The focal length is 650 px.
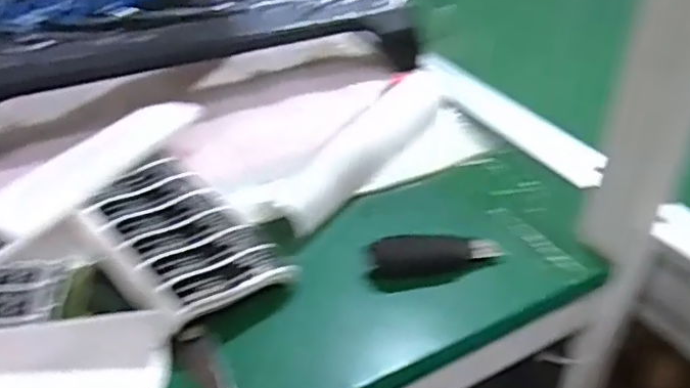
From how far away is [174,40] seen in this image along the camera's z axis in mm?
650

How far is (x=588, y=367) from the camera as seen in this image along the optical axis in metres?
0.56

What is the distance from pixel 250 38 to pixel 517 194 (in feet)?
1.05

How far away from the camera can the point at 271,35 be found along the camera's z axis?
0.69m

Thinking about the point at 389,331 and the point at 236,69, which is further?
the point at 236,69

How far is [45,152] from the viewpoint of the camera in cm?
60.7

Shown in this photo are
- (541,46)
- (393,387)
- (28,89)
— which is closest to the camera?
(393,387)

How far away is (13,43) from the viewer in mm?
578

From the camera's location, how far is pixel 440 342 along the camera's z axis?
41.5 cm

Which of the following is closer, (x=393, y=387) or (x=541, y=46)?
(x=393, y=387)

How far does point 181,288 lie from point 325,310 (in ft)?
0.31

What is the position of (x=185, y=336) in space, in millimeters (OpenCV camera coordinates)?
(-101, 90, 406)

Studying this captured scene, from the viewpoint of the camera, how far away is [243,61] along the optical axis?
690mm

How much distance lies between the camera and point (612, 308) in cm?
50.3

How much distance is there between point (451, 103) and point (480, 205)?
15.2 cm

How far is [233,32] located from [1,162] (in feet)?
0.83

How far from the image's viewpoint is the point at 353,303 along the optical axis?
43.9 cm

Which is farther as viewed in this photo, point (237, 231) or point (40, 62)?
point (40, 62)

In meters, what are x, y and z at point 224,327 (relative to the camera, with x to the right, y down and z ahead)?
(-0.078, 0.087, 0.417)

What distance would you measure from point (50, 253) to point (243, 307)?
0.16 metres

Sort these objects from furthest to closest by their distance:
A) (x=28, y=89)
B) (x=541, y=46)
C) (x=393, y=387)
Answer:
(x=541, y=46)
(x=28, y=89)
(x=393, y=387)

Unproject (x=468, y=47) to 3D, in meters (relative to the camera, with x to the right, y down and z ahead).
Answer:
(0.199, -0.232, 1.069)

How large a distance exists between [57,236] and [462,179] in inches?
12.85
